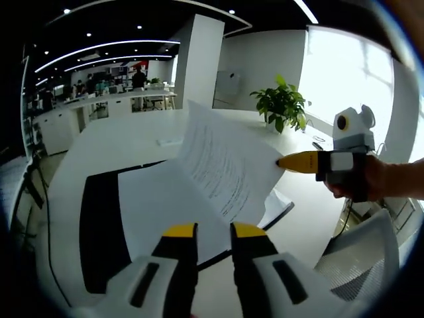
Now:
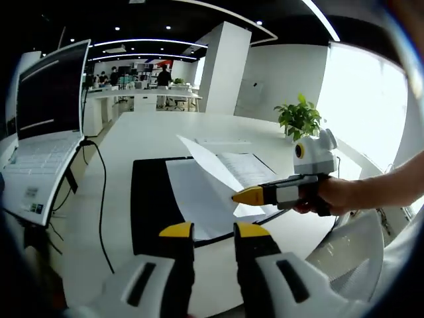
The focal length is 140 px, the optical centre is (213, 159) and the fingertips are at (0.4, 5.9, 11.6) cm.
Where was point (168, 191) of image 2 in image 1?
[116, 212]
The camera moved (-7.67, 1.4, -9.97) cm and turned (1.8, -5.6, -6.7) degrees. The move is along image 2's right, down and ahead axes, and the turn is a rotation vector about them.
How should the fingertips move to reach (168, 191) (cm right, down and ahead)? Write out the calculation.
Same point in image 1: (116, 212)
Lens distortion: too large to triangulate
Estimated depth: about 33.8 cm
Right of the camera: about -11.5 cm
Down from the camera: about 8.1 cm
From the fingertips = (right, down, depth) - fingertips = (-11.5, 8.1, 33.8) - (0.4, 5.9, 11.6) = (-11.9, 2.2, 22.2) cm
Would closing now pinch that exact spot? no
